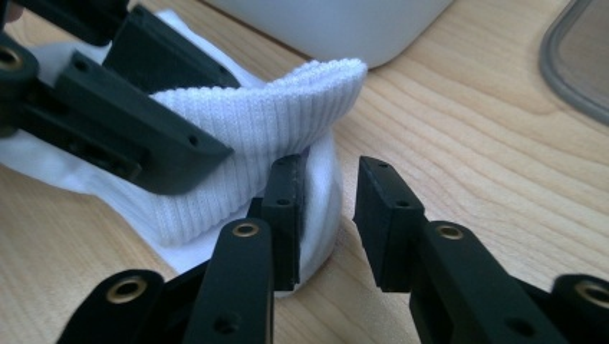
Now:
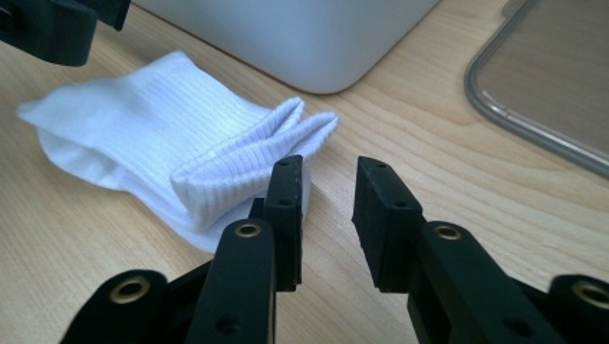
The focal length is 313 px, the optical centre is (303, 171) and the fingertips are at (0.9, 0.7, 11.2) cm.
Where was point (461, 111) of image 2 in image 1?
[537, 96]
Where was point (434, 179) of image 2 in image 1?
[507, 188]
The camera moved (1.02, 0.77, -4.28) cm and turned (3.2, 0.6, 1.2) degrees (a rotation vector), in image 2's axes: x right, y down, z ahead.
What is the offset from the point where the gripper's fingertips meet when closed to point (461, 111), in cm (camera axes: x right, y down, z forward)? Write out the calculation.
Same point in image 1: (537, 96)
Lens distortion: small
Without the rotation = (537, 96) rotated by (-3.2, -0.6, -1.2) degrees = (528, 110)
Parallax in x = 528 − 461 = 67 px
Pixels from centre = 528 − 303 = 225 px
Depth = (focal length × move right − pixels from centre × move ahead) / parallax = (313 × 1.02 − 225 × (-4.28)) / 67 = (319.26 − (-963)) / 67 = 1282.26 / 67 = 19.1 cm
Right of the camera = (x − centre x) × depth / focal length = (461 − 303) × 19.1 / 313 = 9.6 cm
Down from the camera = (y − centre y) × depth / focal length = (111 − 171) × 19.1 / 313 = -3.7 cm
Offset = (right, down, depth) − fingertips = (9.6, -3.7, 19.1) − (0.9, 0.7, 11.2) = (8.7, -4.4, 7.9) cm
Would closing now pinch that exact spot? no
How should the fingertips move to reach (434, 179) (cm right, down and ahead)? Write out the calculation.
Same point in image 1: (507, 188)
Lens distortion: small
Without the rotation = (507, 188) rotated by (-3.2, -0.6, -1.2) degrees = (504, 201)
Parallax in x = 504 − 434 = 70 px
Pixels from centre = 504 − 303 = 201 px
Depth = (focal length × move right − pixels from centre × move ahead) / parallax = (313 × 1.02 − 201 × (-4.28)) / 70 = (319.26 − (-860.28)) / 70 = 1179.54 / 70 = 16.9 cm
Right of the camera = (x − centre x) × depth / focal length = (434 − 303) × 16.9 / 313 = 7.1 cm
Down from the camera = (y − centre y) × depth / focal length = (179 − 171) × 16.9 / 313 = 0.4 cm
Offset = (right, down, depth) − fingertips = (7.1, 0.4, 16.9) − (0.9, 0.7, 11.2) = (6.2, -0.3, 5.7) cm
Would closing now pinch that exact spot? no
